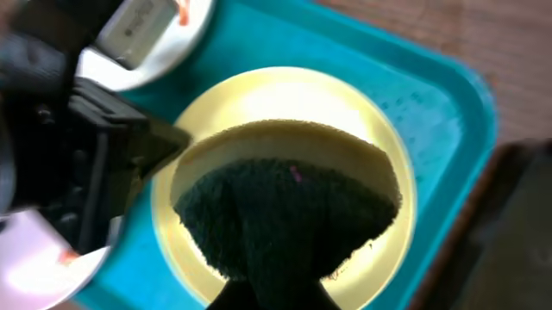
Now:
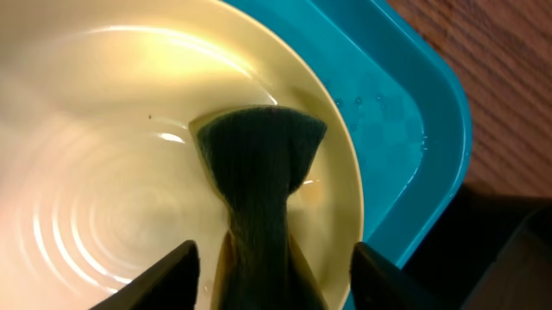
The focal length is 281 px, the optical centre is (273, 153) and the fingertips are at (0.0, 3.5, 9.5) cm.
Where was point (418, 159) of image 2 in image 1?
[457, 131]
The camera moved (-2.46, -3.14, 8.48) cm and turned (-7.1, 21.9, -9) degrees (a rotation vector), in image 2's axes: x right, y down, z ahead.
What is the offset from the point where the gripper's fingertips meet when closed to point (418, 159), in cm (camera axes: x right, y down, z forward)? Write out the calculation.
Match in image 1: (457, 131)
Lens distortion: small
With the camera's turn undone = (457, 131) rotated by (7.1, -21.9, 9) degrees = (334, 119)
Parallax in x = 334 - 418 = -84 px
Pixels from centre = 334 - 273 = 61 px
Depth = (focal length * move right - pixels from centre * move ahead) / parallax = (281 * (-2.46) - 61 * 8.48) / (-84) = (-691.26 - 517.28) / (-84) = -1208.54 / (-84) = 14.4 cm
Right of the camera = (x - centre x) * depth / focal length = (418 - 273) * 14.4 / 281 = 7.4 cm
Down from the camera = (y - centre y) * depth / focal length = (159 - 153) * 14.4 / 281 = 0.3 cm
Offset = (right, down, depth) - fingertips = (7.4, 0.3, 14.4) - (0.0, 3.5, 9.5) = (7.4, -3.2, 4.9) cm
Would closing now pinch that exact spot? no
